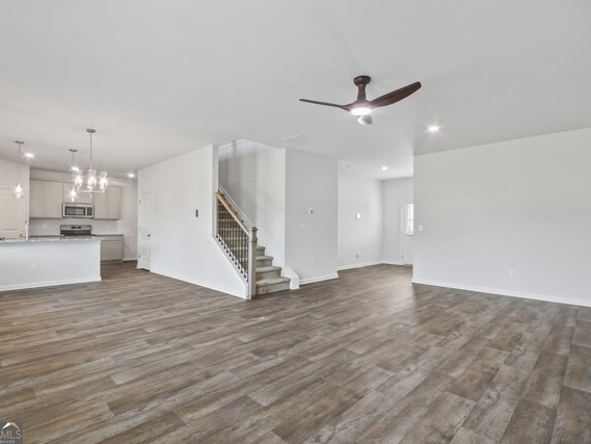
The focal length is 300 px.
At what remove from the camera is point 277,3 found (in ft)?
6.82

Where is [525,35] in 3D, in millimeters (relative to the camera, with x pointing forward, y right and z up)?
(2436, 1834, 1488)

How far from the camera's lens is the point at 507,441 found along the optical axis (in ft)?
6.00

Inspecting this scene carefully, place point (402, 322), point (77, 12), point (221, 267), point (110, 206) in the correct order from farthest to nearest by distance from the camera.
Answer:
point (110, 206), point (221, 267), point (402, 322), point (77, 12)

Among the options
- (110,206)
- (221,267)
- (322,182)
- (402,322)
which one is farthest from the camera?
(110,206)

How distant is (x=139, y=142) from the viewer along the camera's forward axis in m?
5.67

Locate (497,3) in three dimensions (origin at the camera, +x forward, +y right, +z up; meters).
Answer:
(2.09, 1.39, 1.50)

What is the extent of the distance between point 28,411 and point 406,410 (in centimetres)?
257

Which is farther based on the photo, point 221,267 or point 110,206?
point 110,206

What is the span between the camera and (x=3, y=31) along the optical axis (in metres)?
2.36

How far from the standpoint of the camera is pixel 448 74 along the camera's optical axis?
3.05 m

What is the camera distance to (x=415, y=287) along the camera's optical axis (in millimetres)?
6133

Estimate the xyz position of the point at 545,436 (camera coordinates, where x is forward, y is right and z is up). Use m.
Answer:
(1.89, 1.55, -1.32)

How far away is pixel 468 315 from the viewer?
14.0 ft

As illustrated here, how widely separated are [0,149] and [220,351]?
680cm

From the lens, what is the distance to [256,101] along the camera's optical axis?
3.74 meters

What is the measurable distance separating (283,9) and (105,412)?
3.04m

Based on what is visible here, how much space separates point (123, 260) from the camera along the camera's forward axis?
9559 millimetres

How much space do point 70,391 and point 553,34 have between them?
467cm

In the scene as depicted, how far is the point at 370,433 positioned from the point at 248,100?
352 cm

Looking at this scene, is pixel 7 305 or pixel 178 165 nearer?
pixel 7 305

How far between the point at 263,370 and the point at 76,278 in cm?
557

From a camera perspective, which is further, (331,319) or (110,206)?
(110,206)
